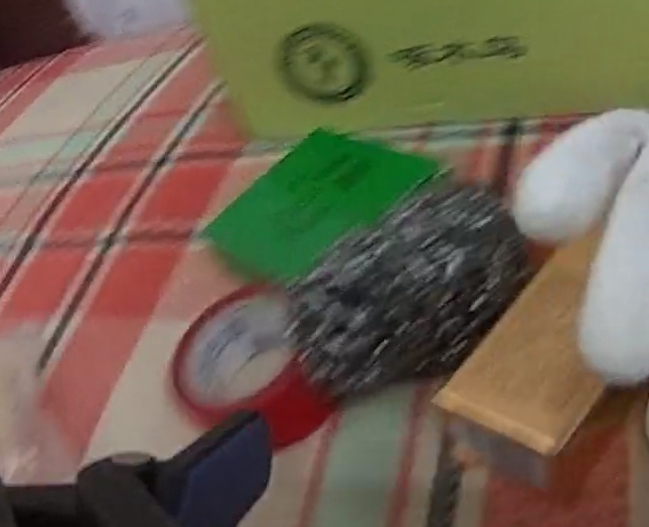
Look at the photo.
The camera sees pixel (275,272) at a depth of 217 mm.
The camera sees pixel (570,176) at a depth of 141 mm.
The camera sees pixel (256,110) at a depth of 296 mm.
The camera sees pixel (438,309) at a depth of 168 mm.
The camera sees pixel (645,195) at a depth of 133 mm.
